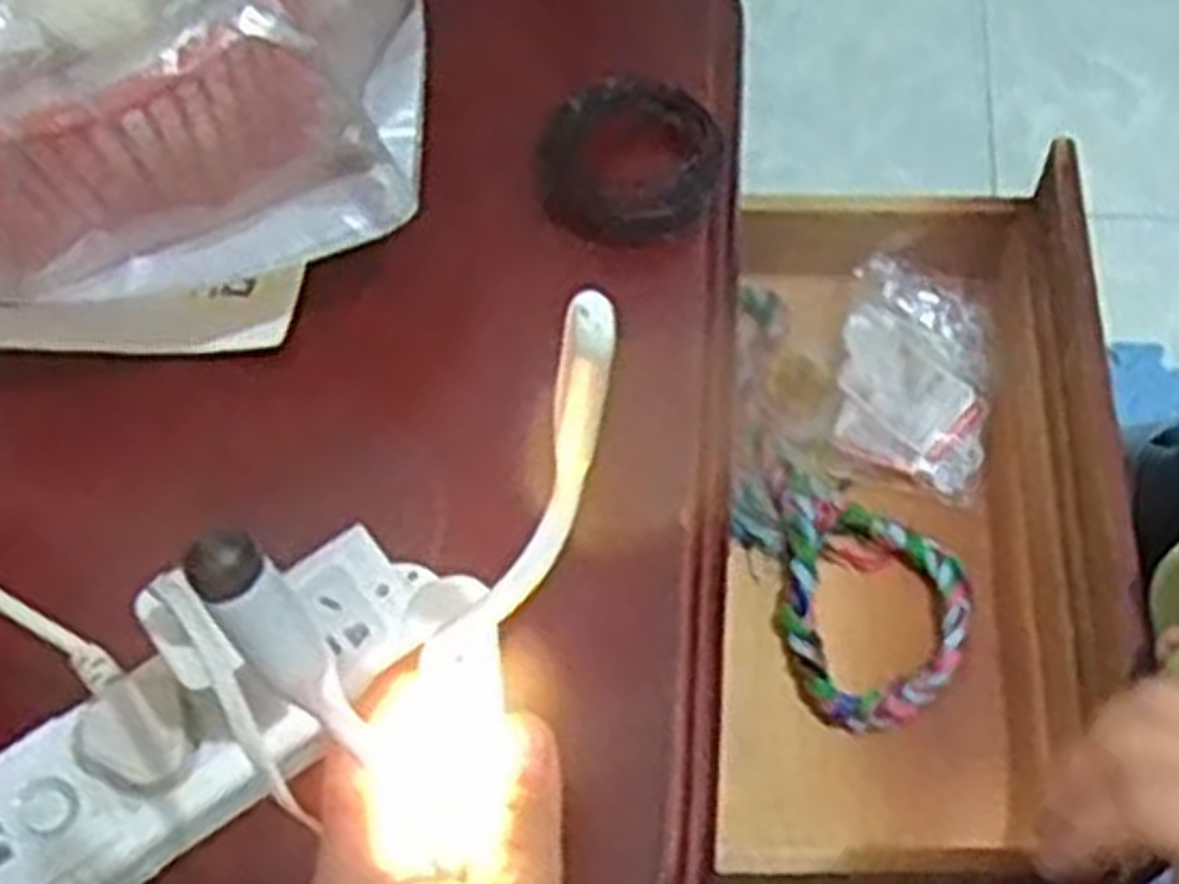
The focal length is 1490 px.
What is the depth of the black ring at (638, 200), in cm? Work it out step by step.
Edge pixels: (535, 159), (725, 159)
Real size ≈ 8.0 cm
Size in the image = 725 - 535 = 190 px
Distance = focal length · real size / size in the image = 1490 · 8.0 / 190 = 62.7 cm
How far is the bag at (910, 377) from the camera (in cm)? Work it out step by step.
Edge pixels: (924, 271), (904, 477)
Real size ≈ 11.1 cm
Size in the image = √((924 - 904)² + (477 - 271)²) = 207 px
Distance = focal length · real size / size in the image = 1490 · 11.1 / 207 = 79.9 cm
